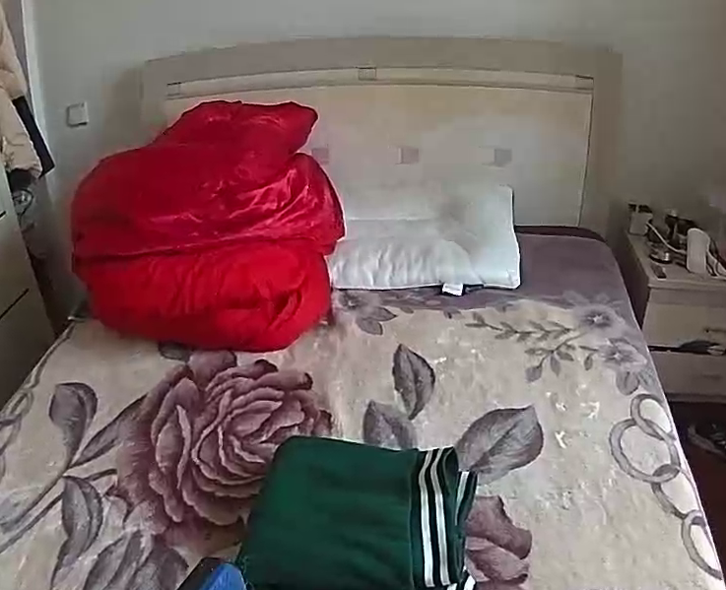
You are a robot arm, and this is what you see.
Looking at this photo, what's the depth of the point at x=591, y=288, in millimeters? About 1559 mm.
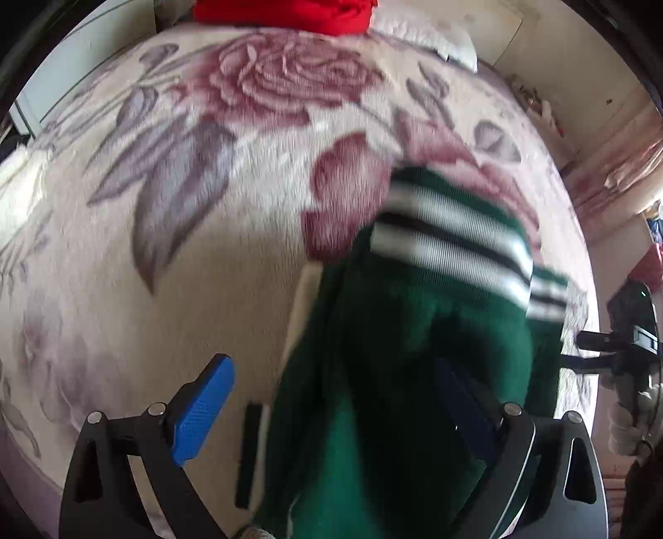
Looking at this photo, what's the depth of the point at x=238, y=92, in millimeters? About 295 mm.
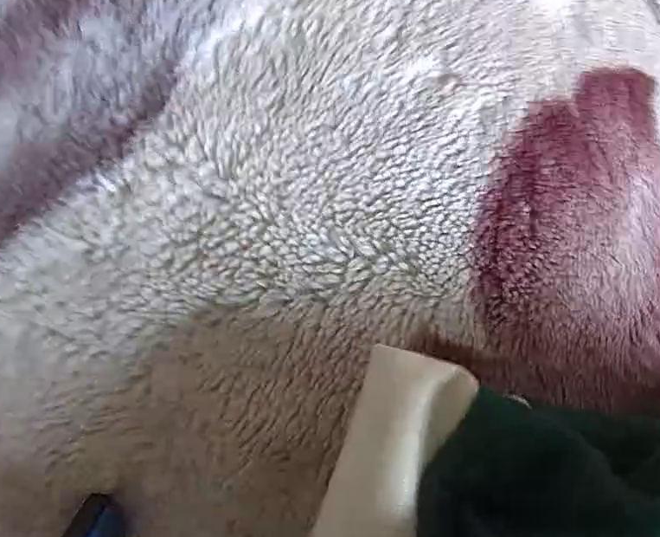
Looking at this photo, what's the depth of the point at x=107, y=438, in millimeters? About 104 mm.
